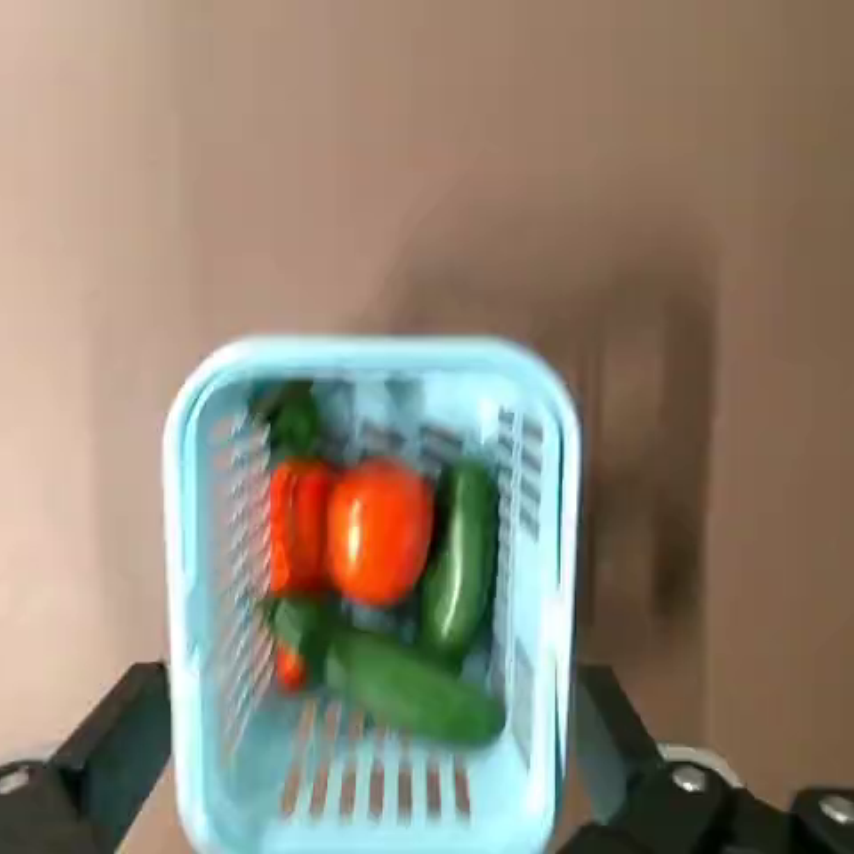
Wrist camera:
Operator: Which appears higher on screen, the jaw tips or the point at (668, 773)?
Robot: the jaw tips
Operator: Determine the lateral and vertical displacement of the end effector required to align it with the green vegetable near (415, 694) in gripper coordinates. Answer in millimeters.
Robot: right: 8 mm, down: 140 mm
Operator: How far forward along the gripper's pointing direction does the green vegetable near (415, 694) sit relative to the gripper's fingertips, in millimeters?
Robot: 255 mm
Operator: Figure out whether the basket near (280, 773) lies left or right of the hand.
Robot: left
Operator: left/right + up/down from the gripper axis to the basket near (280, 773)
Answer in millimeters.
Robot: left: 73 mm, down: 180 mm
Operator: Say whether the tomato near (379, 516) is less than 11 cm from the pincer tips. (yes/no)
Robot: no
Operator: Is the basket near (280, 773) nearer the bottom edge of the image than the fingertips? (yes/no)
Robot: yes
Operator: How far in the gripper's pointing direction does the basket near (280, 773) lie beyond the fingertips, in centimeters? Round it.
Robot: 24 cm
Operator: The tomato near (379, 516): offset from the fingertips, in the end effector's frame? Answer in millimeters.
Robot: left: 14 mm, down: 28 mm, forward: 260 mm
